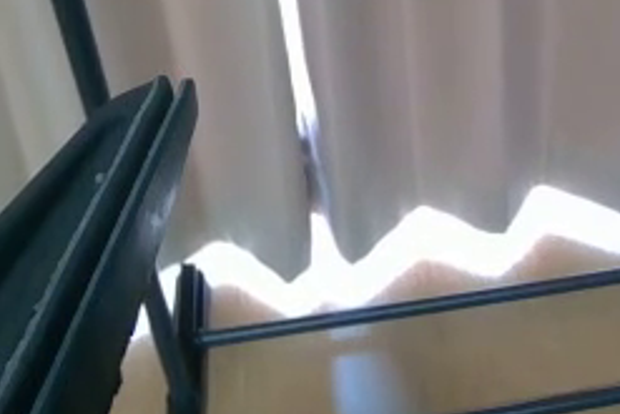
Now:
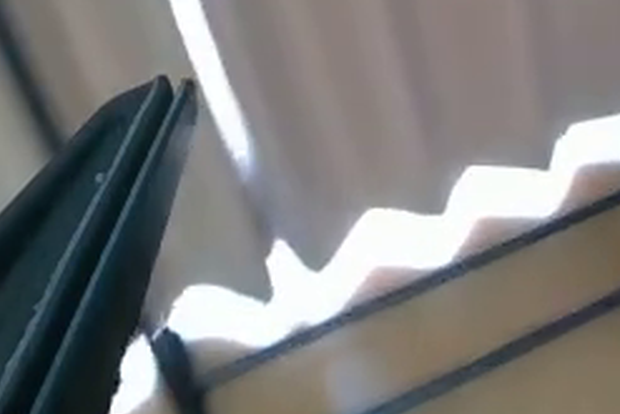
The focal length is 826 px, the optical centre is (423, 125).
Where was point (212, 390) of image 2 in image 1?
[215, 350]
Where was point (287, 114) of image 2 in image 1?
[365, 82]
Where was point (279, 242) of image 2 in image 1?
[319, 221]
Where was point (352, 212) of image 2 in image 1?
[405, 205]
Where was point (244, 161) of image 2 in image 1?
[308, 122]
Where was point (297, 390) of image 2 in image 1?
[303, 376]
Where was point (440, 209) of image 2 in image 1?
[502, 227]
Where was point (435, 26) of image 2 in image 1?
[554, 24]
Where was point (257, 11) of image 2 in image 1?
out of view
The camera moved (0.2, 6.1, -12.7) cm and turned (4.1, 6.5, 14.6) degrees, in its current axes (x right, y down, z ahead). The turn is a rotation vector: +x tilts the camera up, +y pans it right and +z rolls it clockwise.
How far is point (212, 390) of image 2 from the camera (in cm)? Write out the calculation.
In image 1: (215, 350)
Lens distortion: small
With the camera's turn undone = (215, 350) rotated by (-4.1, -6.5, -14.6) degrees = (182, 483)
Shift in y = 483 - 390 = 93 px
Pixels from centre = 483 - 125 = 358 px
Depth = (focal length * move down - pixels from centre * move ahead) / shift = (826 * 6.1 - 358 * (-12.7)) / 93 = (5038.6 - (-4546.6)) / 93 = 9585.2 / 93 = 103.1 cm
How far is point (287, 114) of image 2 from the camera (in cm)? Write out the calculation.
In image 1: (365, 82)
Lens distortion: small
With the camera's turn undone = (365, 82) rotated by (-4.1, -6.5, -14.6) degrees = (269, 169)
Shift in y = 169 - 114 = 55 px
Pixels from centre = 169 - 125 = 44 px
Depth = (focal length * move down - pixels from centre * move ahead) / shift = (826 * 6.1 - 44 * (-12.7)) / 55 = (5038.6 - (-558.8)) / 55 = 5597.4 / 55 = 101.8 cm
